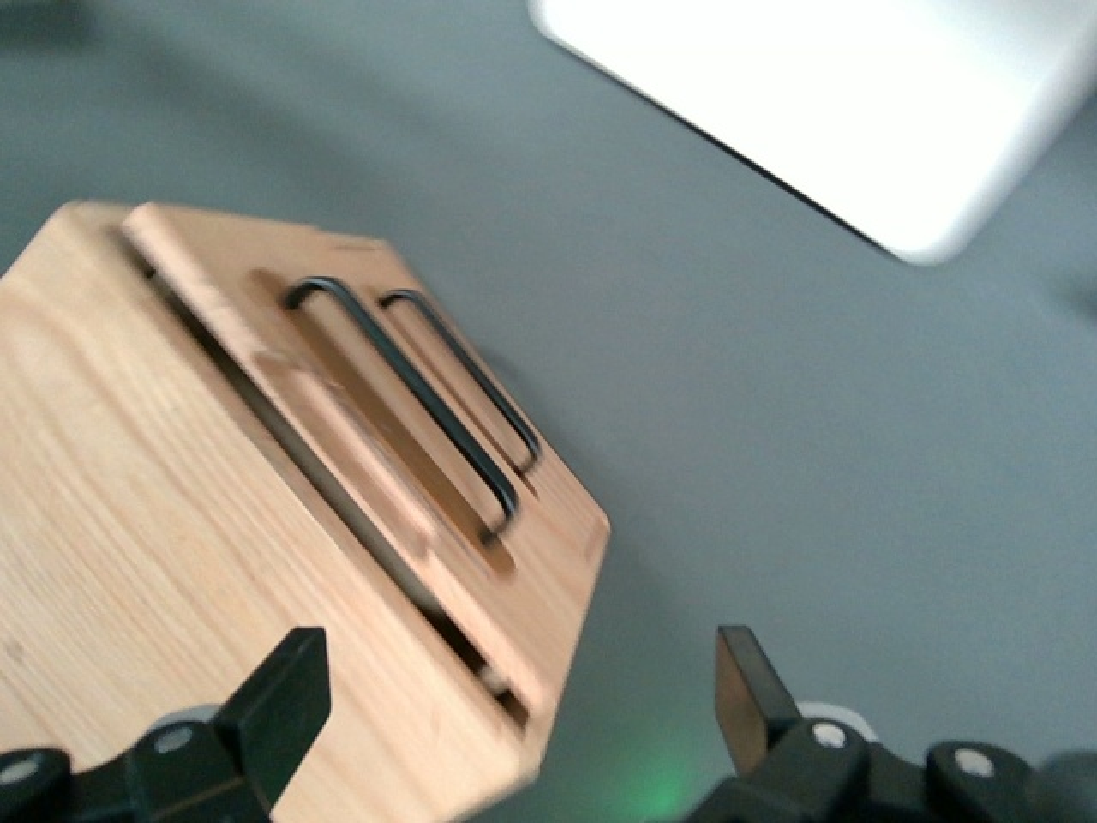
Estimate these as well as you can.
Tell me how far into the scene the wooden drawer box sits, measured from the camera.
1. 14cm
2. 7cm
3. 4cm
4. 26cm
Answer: 4.
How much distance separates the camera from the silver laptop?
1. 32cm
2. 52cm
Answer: 2.
